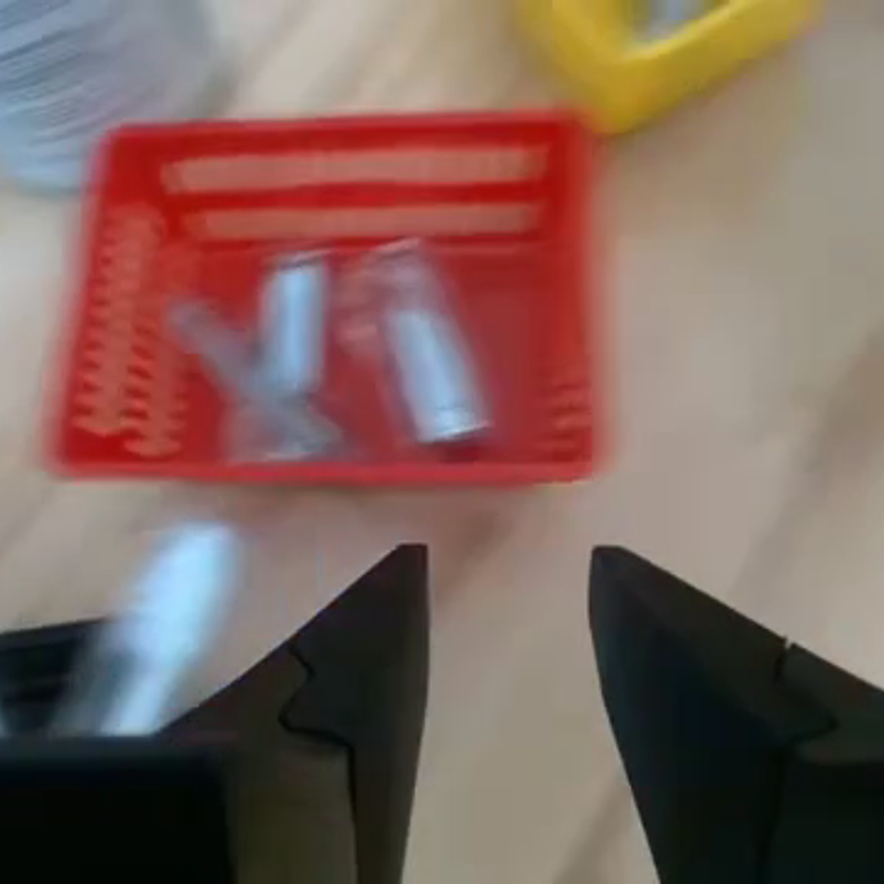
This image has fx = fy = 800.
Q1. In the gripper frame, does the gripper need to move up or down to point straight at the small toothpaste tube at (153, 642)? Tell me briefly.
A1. Move the gripper down.

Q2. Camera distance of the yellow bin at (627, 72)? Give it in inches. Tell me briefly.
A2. Roughly 9.7 inches from the viewpoint.

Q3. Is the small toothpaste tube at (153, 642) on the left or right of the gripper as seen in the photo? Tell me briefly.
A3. Left, I think.

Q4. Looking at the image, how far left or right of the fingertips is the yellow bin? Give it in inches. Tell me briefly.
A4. 1.8 inches to the right, more or less.

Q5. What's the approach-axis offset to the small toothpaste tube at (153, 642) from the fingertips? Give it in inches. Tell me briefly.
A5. Approx. 2.7 inches.

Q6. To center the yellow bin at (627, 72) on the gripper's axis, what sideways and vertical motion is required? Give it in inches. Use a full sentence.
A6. It's 1.8 inches to the right and 3.2 inches up in the gripper's frame.

